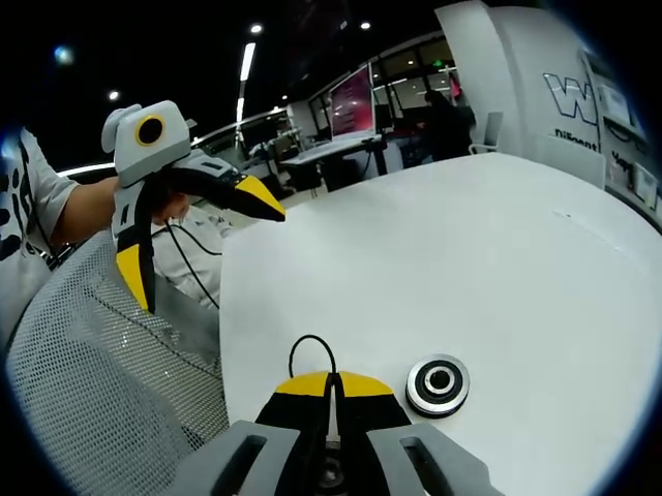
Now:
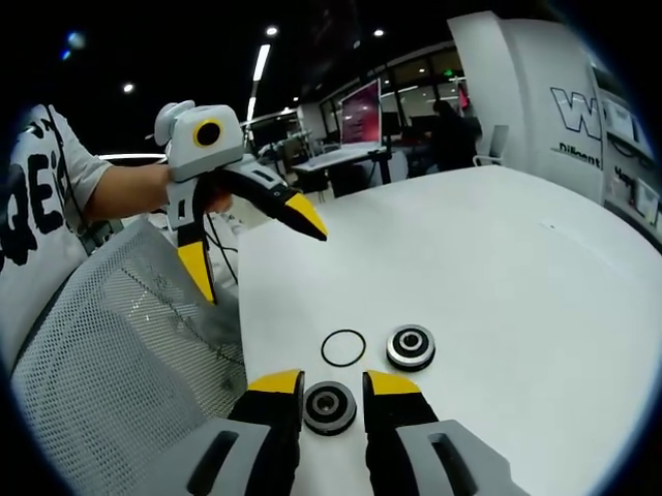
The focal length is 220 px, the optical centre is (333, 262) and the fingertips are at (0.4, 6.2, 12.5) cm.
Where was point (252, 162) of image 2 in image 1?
[201, 155]
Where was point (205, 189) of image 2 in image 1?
[154, 192]
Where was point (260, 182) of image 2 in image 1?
[208, 172]
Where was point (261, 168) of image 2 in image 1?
[210, 160]
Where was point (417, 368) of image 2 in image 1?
[445, 415]
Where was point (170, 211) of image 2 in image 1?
[115, 218]
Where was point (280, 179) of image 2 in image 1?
[231, 167]
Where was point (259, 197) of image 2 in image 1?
[209, 189]
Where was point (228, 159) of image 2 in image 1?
[175, 156]
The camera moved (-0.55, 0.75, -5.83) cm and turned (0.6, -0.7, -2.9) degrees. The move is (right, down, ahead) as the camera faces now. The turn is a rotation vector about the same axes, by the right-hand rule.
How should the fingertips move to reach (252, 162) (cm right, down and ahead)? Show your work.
Same point in image 1: (201, 155)
Lens distortion: too large to triangulate
Estimated depth ≈ 19.8 cm
Right of the camera ≈ -8.2 cm
Down from the camera ≈ -10.3 cm
Offset = (right, down, depth) - fingertips = (-8.2, -10.3, 19.8) - (0.4, 6.2, 12.5) = (-8.6, -16.5, 7.3) cm
Would closing now pinch that exact spot? no
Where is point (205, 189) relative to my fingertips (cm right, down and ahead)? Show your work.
Same point in image 1: (154, 192)
Lens distortion: too large to triangulate
Estimated depth ≈ 19.3 cm
Right of the camera ≈ -13.4 cm
Down from the camera ≈ -7.7 cm
Offset = (right, down, depth) - fingertips = (-13.4, -7.7, 19.3) - (0.4, 6.2, 12.5) = (-13.8, -13.9, 6.8) cm
Would closing now pinch that exact spot? no
